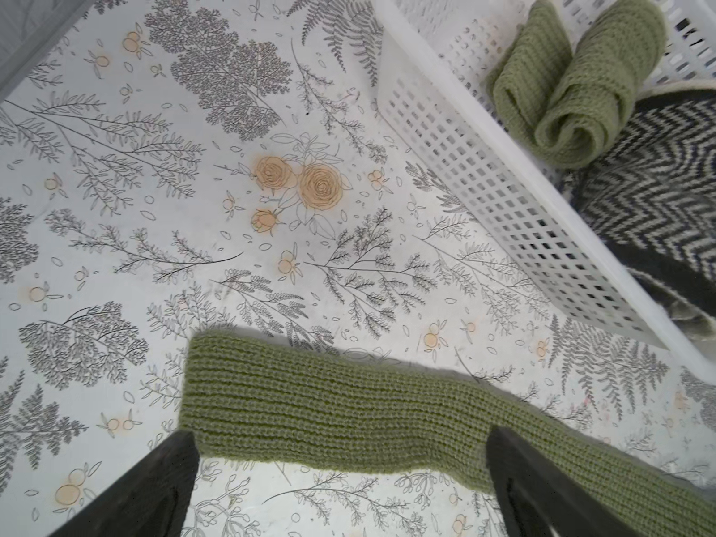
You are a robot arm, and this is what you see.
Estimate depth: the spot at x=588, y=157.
Roughly 270 mm.
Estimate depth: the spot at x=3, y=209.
Roughly 189 mm.
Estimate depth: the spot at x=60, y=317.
Roughly 191 mm.
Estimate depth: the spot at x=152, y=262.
Roughly 212 mm.
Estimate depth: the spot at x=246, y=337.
Roughly 222 mm.
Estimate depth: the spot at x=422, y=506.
Roughly 247 mm.
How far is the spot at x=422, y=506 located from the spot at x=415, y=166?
Roughly 274 mm in a straight line.
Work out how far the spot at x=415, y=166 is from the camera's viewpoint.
Roughly 292 mm.
